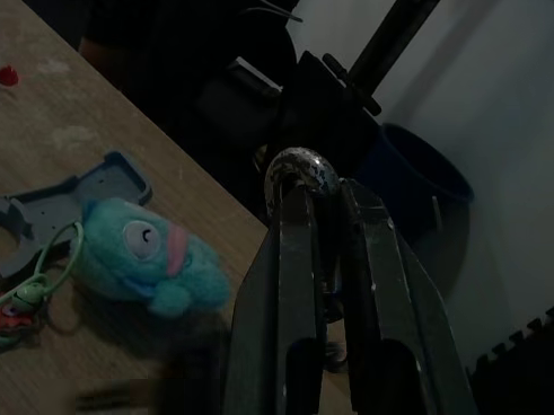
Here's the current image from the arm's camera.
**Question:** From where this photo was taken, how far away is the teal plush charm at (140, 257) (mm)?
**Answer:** Around 251 mm.

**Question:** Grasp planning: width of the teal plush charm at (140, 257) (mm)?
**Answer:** Around 50 mm.

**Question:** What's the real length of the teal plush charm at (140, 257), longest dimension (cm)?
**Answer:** Around 8.9 cm.

